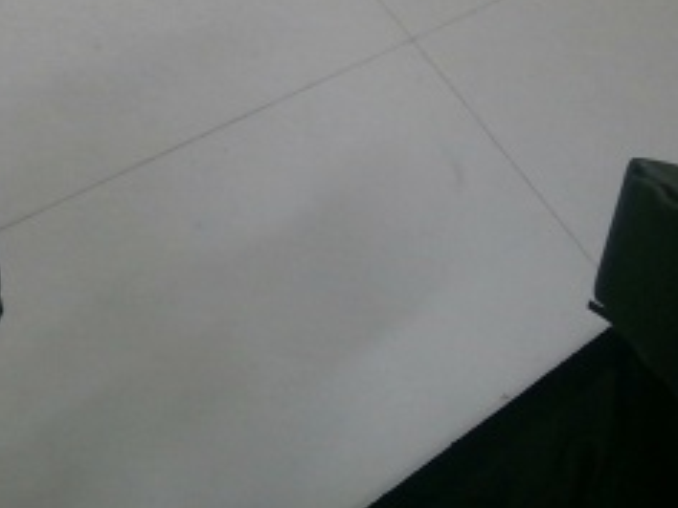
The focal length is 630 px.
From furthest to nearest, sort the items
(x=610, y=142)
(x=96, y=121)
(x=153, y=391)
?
(x=610, y=142)
(x=96, y=121)
(x=153, y=391)

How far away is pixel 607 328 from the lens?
0.619 ft

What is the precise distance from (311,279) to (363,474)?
0.051 meters

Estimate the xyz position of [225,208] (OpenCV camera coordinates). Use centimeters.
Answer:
(-3.2, -1.3, 17.1)

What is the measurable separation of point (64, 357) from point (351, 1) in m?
0.148

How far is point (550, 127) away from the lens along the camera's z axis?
213 mm

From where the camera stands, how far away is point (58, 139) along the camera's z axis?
16.6 centimetres

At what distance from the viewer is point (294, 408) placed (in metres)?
0.156

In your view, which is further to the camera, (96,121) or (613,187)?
(613,187)

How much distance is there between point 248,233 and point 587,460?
0.106 meters

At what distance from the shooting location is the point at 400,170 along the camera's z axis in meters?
0.191

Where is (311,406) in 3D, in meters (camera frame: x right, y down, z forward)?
(-0.007, 0.038, 0.158)

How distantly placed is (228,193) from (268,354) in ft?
0.153

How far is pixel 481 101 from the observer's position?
0.210 m

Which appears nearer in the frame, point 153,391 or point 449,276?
point 153,391

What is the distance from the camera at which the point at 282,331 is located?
0.163 m

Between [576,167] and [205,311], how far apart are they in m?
0.128

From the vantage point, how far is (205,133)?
0.585ft

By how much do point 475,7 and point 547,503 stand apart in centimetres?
16.2

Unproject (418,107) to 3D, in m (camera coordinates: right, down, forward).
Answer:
(0.024, -0.047, 0.202)

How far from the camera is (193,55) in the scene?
7.38 inches

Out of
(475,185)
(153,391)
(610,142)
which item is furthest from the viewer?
(610,142)
